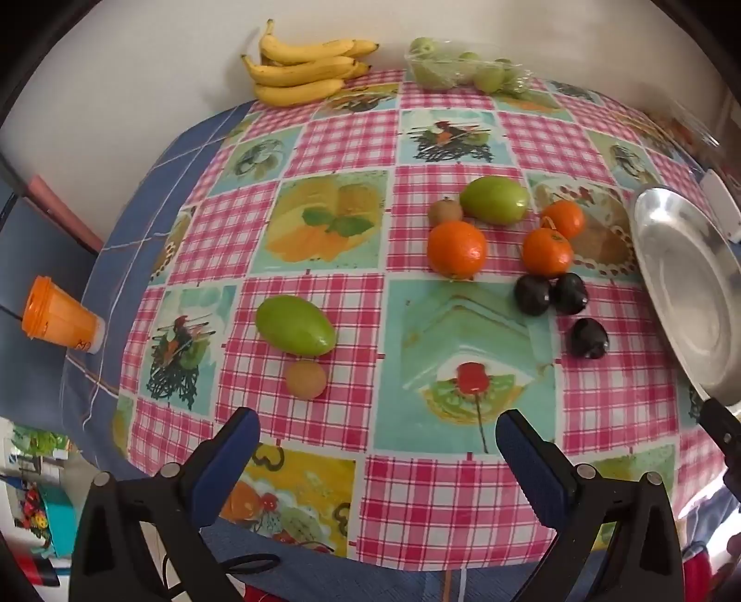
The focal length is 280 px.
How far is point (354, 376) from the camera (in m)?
0.18
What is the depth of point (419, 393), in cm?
16.8
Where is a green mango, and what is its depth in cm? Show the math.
Location: (286, 320)
Endpoints: (289, 352), (304, 299)
Apparent size = √((304 - 289)² + (352 - 299)²) = 55 px
True size ≈ 3.5 cm
Depth = focal length · true size / apparent size = 280 · 3.5 / 55 = 17.8 cm
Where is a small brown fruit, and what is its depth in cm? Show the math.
Location: (304, 377)
Endpoints: (298, 361), (314, 397)
Apparent size = √((314 - 298)² + (397 - 361)²) = 39 px
True size ≈ 2.4 cm
Depth = focal length · true size / apparent size = 280 · 2.4 / 39 = 17.2 cm
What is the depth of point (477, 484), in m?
0.14
